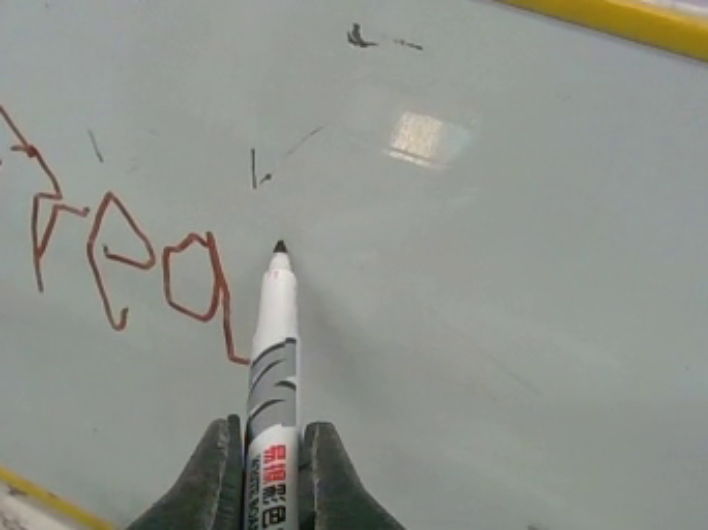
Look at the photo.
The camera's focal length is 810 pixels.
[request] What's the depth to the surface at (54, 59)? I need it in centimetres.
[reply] about 19.5 centimetres
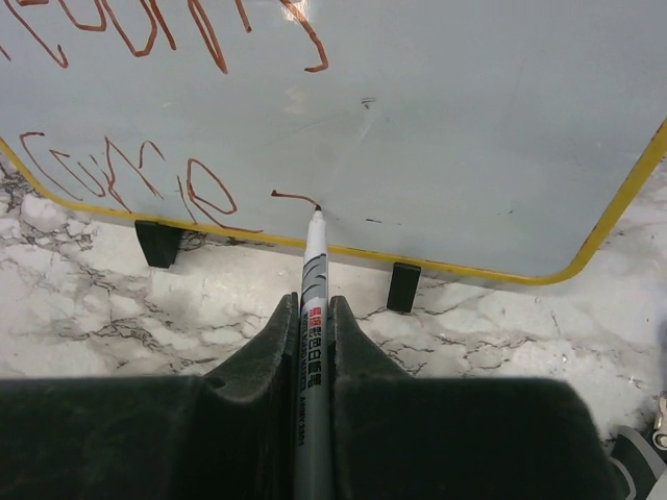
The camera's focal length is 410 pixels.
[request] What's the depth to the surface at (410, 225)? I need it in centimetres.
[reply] about 18.7 centimetres
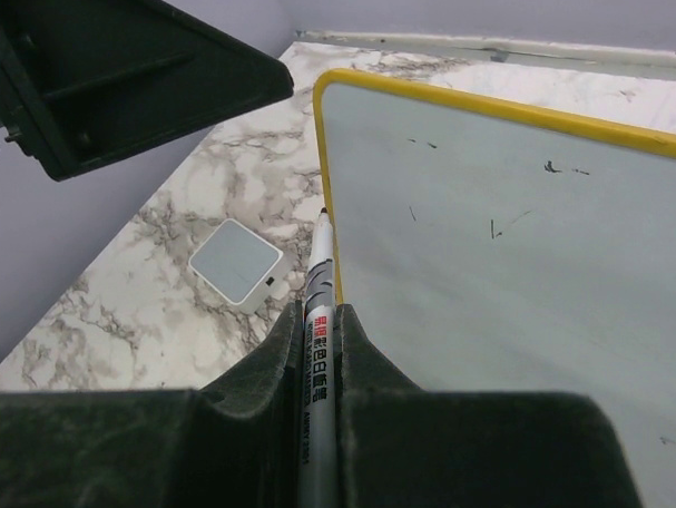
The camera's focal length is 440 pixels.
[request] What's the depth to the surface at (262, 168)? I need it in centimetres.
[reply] about 54.4 centimetres
